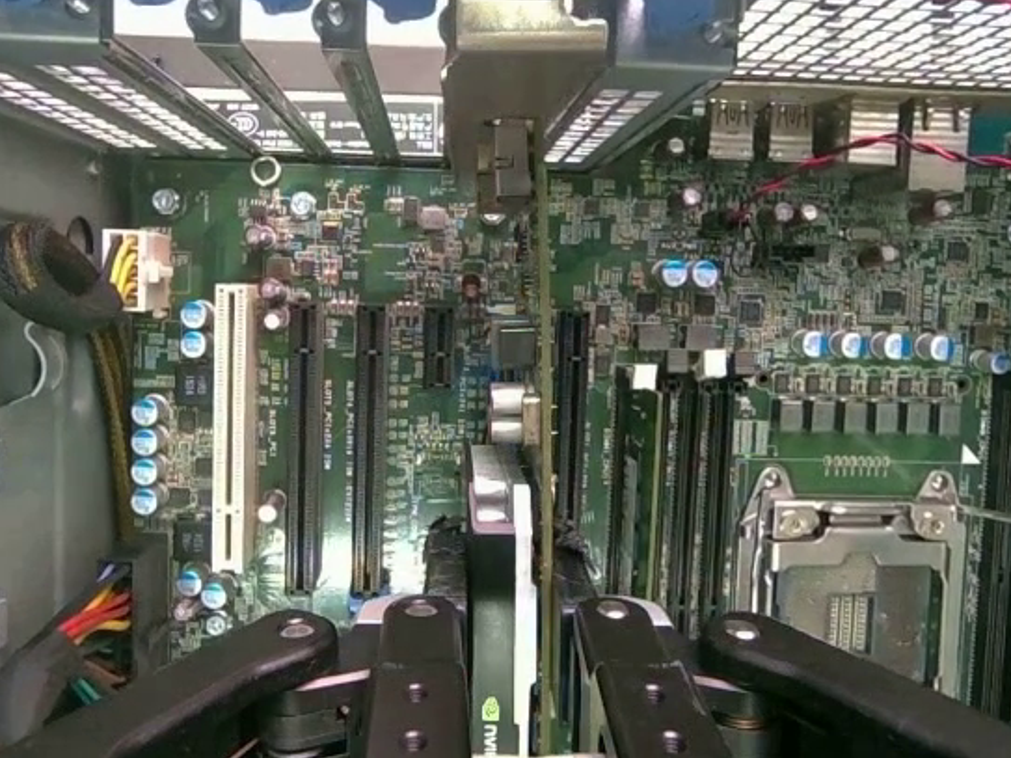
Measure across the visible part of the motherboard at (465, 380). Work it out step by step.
Real size ~ 27.4 cm
Endpoints: (137, 363), (992, 409)
Size in the image = sqrt((992 - 137)**2 + (409 - 363)**2) = 856 px
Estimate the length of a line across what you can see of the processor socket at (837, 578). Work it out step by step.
Real size ~ 7.7 cm
Endpoints: (736, 574), (963, 584)
Size in the image = sqrt((963 - 736)**2 + (584 - 574)**2) = 227 px
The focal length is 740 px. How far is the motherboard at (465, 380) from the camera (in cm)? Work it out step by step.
Distance = focal length * real size / size in the image = 740 * 27.4 / 856 = 23.7 cm
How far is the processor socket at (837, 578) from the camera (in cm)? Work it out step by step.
Distance = focal length * real size / size in the image = 740 * 7.7 / 227 = 25.1 cm
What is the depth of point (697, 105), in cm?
20.8
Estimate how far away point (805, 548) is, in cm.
23.2
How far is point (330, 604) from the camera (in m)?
0.232
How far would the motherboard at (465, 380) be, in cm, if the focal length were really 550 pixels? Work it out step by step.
Distance = focal length * real size / size in the image = 550 * 27.4 / 856 = 17.6 cm
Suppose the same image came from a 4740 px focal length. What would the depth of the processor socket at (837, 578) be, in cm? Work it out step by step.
Distance = focal length * real size / size in the image = 4740 * 7.7 / 227 = 160.8 cm
